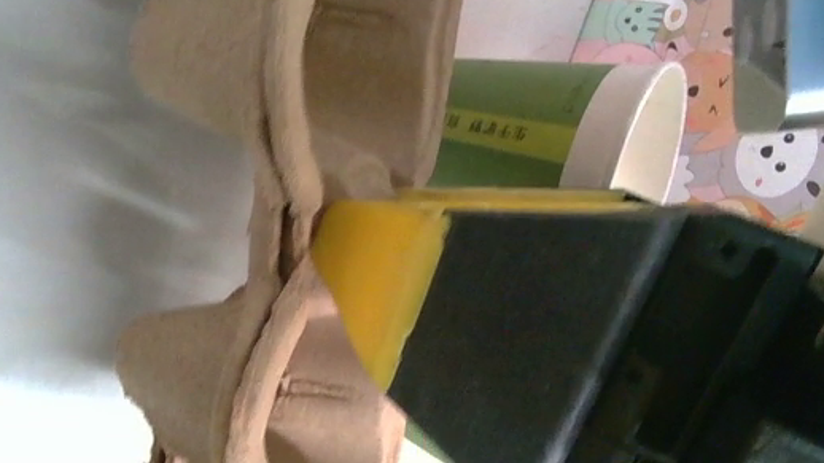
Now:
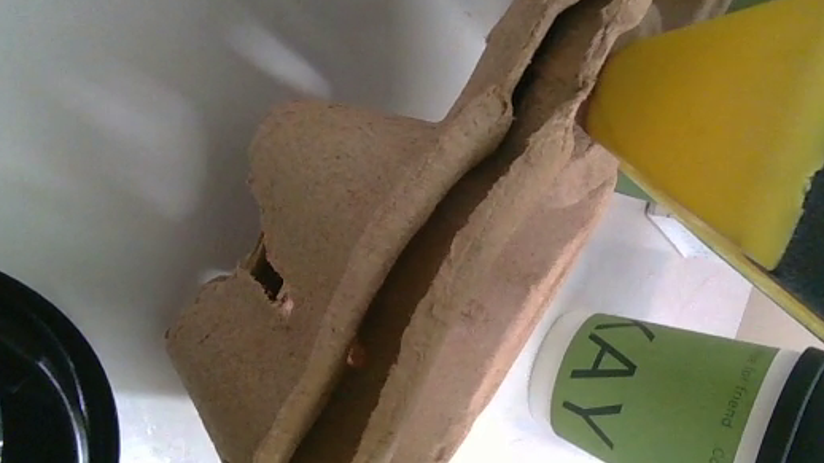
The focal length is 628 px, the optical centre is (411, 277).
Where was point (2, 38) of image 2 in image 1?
out of view
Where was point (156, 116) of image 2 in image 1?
out of view
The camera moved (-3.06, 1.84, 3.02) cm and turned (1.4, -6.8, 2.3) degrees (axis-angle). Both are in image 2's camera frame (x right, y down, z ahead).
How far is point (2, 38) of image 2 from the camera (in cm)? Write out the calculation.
In image 1: out of view, so can't triangulate
Depth ≈ 10.1 cm
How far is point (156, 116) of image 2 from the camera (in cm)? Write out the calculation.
In image 1: out of view, so can't triangulate
Depth ≈ 12.5 cm
